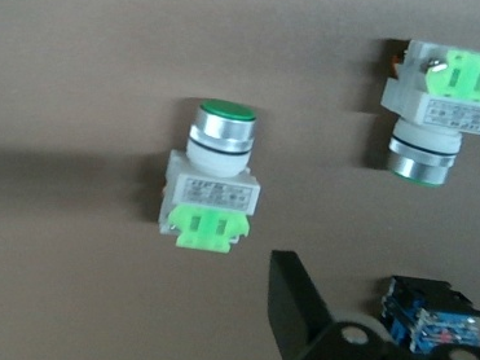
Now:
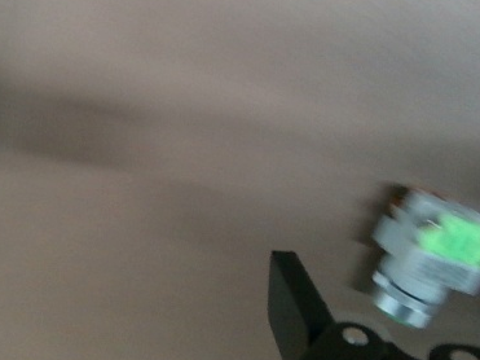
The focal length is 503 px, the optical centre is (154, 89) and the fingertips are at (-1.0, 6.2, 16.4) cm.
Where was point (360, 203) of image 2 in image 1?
[359, 68]
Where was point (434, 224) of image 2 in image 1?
[440, 65]
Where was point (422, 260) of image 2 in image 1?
[433, 106]
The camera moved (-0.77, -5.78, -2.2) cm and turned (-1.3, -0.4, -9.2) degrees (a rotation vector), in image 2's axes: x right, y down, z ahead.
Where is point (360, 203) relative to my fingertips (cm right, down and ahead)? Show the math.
In image 1: (359, 68)
Lens distortion: small
Corrected for the turn = (359, 68) rotated by (1.3, 0.4, 9.2) degrees = (365, 90)
Shift in y = 90 - 203 = -113 px
Pixels from centre = 90 - 89 = 1 px
Depth = (focal length * move down - pixels from centre * move ahead) / shift = (503 * (-5.78) - 1 * (-2.2)) / (-113) = (-2907.34 - (-2.2)) / (-113) = -2905.14 / (-113) = 25.7 cm
Right of the camera = (x - centre x) * depth / focal length = (360 - 154) * 25.7 / 503 = 10.5 cm
Down from the camera = (y - centre y) * depth / focal length = (203 - 89) * 25.7 / 503 = 5.8 cm
Offset = (right, down, depth) - fingertips = (10.5, 5.8, 25.7) - (-1.0, 6.2, 16.4) = (11.5, -0.4, 9.3) cm
Would closing now pinch that exact spot? no
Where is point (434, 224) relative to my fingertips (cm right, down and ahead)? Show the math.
In image 1: (440, 65)
Lens distortion: small
Corrected for the turn = (440, 65) rotated by (1.3, 0.4, 9.2) degrees = (446, 100)
Shift in y = 100 - 224 = -124 px
Pixels from centre = 100 - 89 = 11 px
Depth = (focal length * move down - pixels from centre * move ahead) / shift = (503 * (-5.78) - 11 * (-2.2)) / (-124) = (-2907.34 - (-24.2)) / (-124) = -2883.14 / (-124) = 23.3 cm
Right of the camera = (x - centre x) * depth / focal length = (434 - 154) * 23.3 / 503 = 13.0 cm
Down from the camera = (y - centre y) * depth / focal length = (224 - 89) * 23.3 / 503 = 6.3 cm
Offset = (right, down, depth) - fingertips = (13.0, 6.3, 23.3) - (-1.0, 6.2, 16.4) = (14.0, 0.1, 6.9) cm
Would closing now pinch that exact spot? no
